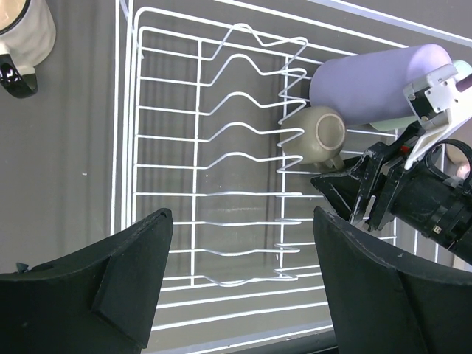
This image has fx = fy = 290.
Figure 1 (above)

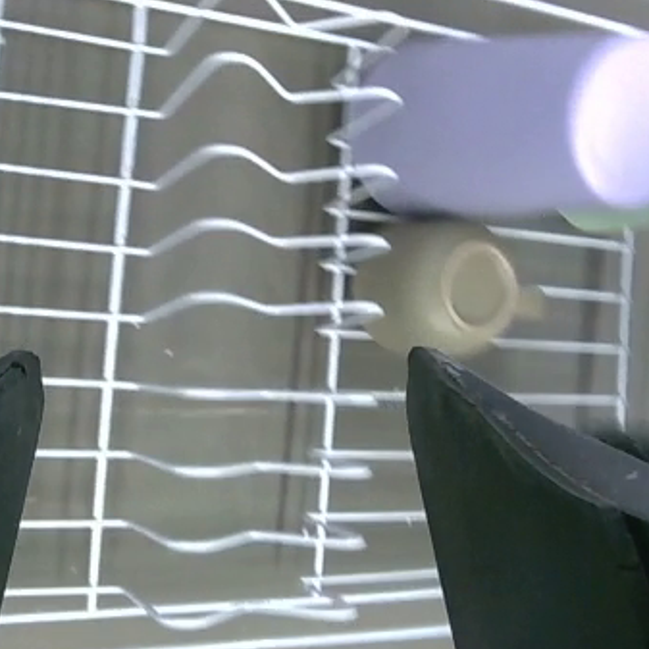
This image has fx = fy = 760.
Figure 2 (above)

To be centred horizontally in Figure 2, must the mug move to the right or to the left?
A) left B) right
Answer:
A
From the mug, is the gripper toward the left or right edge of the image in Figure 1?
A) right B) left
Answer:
B
